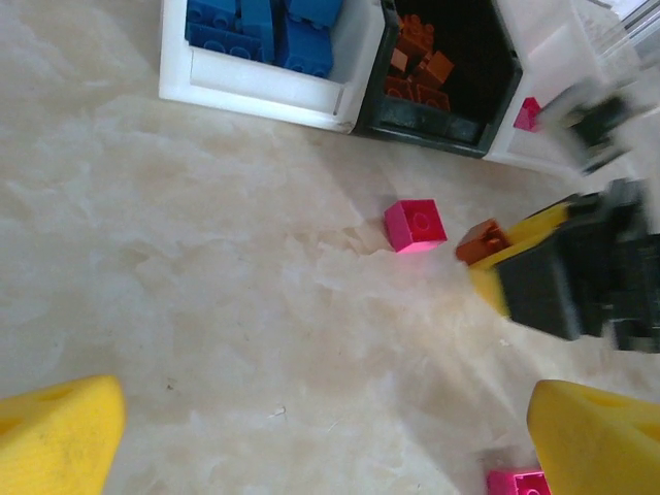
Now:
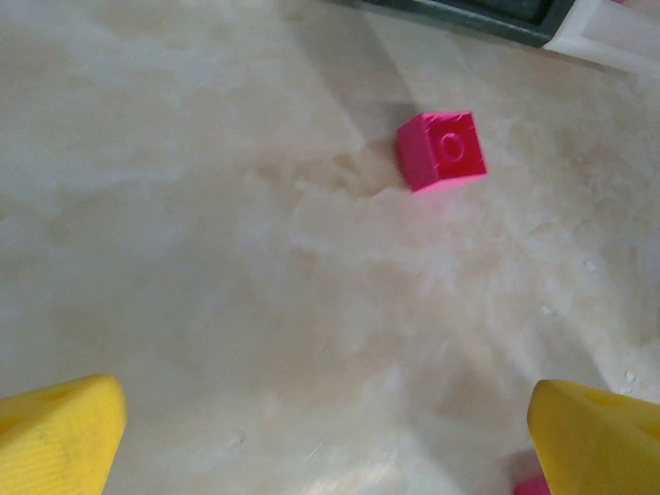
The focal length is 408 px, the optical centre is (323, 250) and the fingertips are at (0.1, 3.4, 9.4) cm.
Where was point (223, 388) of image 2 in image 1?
[272, 374]
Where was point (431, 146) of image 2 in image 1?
[407, 221]
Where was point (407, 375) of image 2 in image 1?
[398, 380]
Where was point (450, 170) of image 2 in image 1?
[420, 236]
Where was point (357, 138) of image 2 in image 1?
[358, 217]
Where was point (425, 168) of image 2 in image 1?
[403, 235]
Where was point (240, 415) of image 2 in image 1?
[283, 393]
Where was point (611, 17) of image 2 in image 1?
[525, 139]
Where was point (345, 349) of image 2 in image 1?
[353, 356]
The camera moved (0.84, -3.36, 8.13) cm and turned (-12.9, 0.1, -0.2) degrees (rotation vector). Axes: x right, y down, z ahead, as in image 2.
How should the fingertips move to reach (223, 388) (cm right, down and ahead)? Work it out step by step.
Same point in image 1: (272, 374)
Lens distortion: small
With the camera's turn undone = (272, 374) rotated by (12.9, -0.1, 0.2) degrees = (273, 278)
Parallax in y = 278 - 388 = -110 px
Pixels from centre = 278 - 250 = 28 px
Depth = (focal length · move down - pixels from centre · move ahead) / parallax = (408 · (-3.36) - 28 · 8.13) / (-110) = (-1370.88 - 227.64) / (-110) = -1598.52 / (-110) = 14.5 cm
Right of the camera = (x - centre x) · depth / focal length = (223 - 323) · 14.5 / 408 = -3.6 cm
Down from the camera = (y - centre y) · depth / focal length = (388 - 250) · 14.5 / 408 = 4.9 cm
From the fingertips = (right, down, depth) - fingertips = (-3.6, 4.9, 14.5) - (0.1, 3.4, 9.4) = (-3.7, 1.5, 5.1) cm
Between the fingers? no
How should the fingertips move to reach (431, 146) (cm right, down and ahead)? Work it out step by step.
Same point in image 1: (407, 221)
Lens distortion: small
With the camera's turn undone = (407, 221) rotated by (12.9, -0.1, 0.2) degrees = (410, 126)
Parallax in x = 410 - 431 = -21 px
Pixels from centre = 410 - 323 = 87 px
Depth = (focal length · move right - pixels from centre · move ahead) / parallax = (408 · 0.84 - 87 · 8.13) / (-21) = (342.72 - 707.31) / (-21) = -364.59 / (-21) = 17.4 cm
Right of the camera = (x - centre x) · depth / focal length = (431 - 323) · 17.4 / 408 = 4.6 cm
Down from the camera = (y - centre y) · depth / focal length = (146 - 250) · 17.4 / 408 = -4.4 cm
From the fingertips = (right, down, depth) - fingertips = (4.6, -4.4, 17.4) - (0.1, 3.4, 9.4) = (4.5, -7.8, 8.0) cm
Between the fingers? no
